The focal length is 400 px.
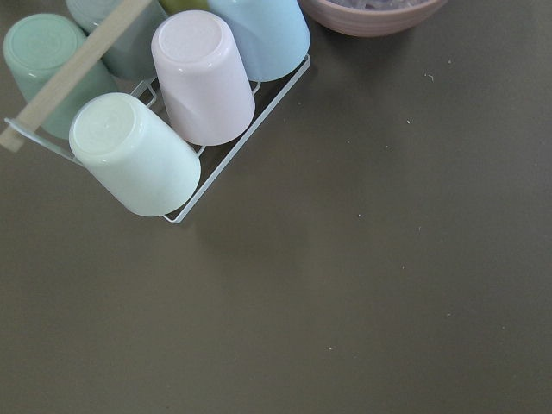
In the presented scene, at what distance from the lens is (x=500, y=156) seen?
0.403 m

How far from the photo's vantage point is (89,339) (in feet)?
1.331

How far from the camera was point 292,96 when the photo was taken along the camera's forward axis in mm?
431

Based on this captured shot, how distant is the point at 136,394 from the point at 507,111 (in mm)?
469

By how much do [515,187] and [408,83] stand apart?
151mm

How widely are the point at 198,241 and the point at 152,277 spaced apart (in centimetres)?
6.0

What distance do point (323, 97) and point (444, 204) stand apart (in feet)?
0.547

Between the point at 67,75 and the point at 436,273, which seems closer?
the point at 67,75

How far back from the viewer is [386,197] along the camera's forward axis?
0.406m

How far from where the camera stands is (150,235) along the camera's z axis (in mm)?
418

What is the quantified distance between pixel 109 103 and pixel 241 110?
0.098 metres

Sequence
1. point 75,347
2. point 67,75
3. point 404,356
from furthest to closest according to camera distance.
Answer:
point 75,347
point 404,356
point 67,75

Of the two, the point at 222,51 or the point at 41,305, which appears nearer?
the point at 222,51

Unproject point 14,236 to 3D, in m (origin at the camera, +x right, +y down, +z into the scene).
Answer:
(-0.282, 0.029, 0.430)

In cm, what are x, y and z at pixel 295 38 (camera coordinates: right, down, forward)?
(1.5, -13.7, 32.1)

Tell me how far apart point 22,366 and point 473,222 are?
47.6 cm

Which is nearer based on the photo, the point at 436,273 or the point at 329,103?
the point at 436,273

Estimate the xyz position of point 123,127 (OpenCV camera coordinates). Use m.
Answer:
(-0.100, -0.054, 0.264)

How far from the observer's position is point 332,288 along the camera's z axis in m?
0.395

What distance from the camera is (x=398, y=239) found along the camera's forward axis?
0.398 m

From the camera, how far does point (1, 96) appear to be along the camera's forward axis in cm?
45.8

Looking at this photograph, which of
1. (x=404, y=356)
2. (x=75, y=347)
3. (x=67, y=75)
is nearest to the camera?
(x=67, y=75)

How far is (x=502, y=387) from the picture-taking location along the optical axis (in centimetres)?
36.8
